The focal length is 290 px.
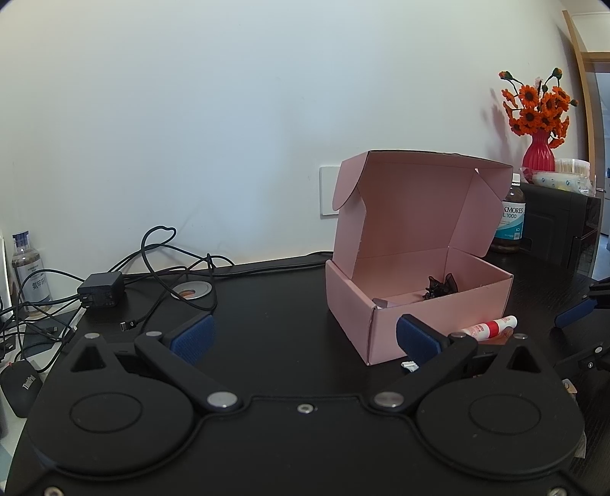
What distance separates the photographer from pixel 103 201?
38.7 centimetres

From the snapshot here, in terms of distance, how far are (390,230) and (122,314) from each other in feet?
1.096

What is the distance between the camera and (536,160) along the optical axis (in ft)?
1.839

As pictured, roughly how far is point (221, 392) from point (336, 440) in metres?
0.031

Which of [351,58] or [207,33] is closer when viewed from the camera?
[207,33]

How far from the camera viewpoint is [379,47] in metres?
0.475

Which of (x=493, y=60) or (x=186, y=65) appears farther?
(x=493, y=60)

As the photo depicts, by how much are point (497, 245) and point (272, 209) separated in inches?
17.78

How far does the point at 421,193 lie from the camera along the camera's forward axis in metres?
0.277

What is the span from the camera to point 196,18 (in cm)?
35.5

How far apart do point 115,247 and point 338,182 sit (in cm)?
39.4

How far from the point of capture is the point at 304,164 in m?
0.489

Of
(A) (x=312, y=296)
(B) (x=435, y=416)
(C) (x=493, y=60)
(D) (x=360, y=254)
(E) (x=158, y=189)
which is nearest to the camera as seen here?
(B) (x=435, y=416)

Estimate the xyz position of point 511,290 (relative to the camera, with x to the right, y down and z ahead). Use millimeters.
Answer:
(297, 59, 328)

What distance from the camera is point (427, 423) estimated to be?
46mm

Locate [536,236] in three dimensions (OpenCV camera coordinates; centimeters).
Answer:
(51.1, -2.8, 47.3)

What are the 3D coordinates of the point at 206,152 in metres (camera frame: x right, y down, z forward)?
(-0.163, -0.159, 0.430)

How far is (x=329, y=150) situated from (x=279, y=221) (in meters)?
0.159

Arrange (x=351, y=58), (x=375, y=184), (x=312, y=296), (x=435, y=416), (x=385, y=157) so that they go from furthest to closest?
(x=351, y=58) > (x=312, y=296) > (x=375, y=184) > (x=385, y=157) > (x=435, y=416)

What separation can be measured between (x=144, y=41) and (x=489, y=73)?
873 millimetres

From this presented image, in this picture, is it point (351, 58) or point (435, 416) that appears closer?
point (435, 416)

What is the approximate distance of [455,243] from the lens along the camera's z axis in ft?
1.078

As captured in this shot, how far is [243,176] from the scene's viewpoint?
460 mm
